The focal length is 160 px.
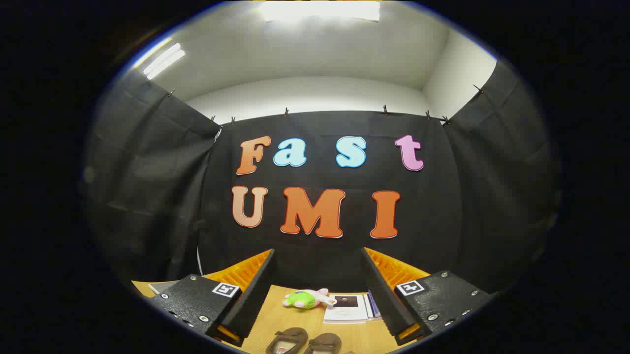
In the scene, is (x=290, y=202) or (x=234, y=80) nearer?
(x=290, y=202)

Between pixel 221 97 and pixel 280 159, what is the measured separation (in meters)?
2.42

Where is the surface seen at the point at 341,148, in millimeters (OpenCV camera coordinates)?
(149, -265, 1046)

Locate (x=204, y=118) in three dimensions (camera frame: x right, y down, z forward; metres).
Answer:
(-1.146, -0.737, 1.171)

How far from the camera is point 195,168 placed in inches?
41.28

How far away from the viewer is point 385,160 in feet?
3.22

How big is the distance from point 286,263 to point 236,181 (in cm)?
74.5

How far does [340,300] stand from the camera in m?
0.54

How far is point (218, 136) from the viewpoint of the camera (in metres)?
1.29

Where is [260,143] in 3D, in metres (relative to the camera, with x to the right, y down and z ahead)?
(-0.469, -0.359, 1.181)

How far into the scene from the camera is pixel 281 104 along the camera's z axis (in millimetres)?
1867

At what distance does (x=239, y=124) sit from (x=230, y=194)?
0.81 meters

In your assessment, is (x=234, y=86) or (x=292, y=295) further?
(x=234, y=86)

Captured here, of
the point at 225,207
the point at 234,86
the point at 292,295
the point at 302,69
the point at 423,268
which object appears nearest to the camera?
the point at 292,295

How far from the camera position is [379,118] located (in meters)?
1.11

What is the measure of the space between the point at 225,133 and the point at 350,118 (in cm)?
115.6

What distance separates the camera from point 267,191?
3.326 feet

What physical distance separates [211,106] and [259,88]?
37.01 inches

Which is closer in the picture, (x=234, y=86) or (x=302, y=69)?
(x=302, y=69)

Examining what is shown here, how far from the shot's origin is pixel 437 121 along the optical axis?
1.04 meters

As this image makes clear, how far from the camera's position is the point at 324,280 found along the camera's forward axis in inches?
30.34

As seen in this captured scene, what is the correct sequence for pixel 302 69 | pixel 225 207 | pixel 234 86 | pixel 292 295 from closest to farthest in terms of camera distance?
pixel 292 295, pixel 225 207, pixel 302 69, pixel 234 86

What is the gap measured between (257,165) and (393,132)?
103.7cm
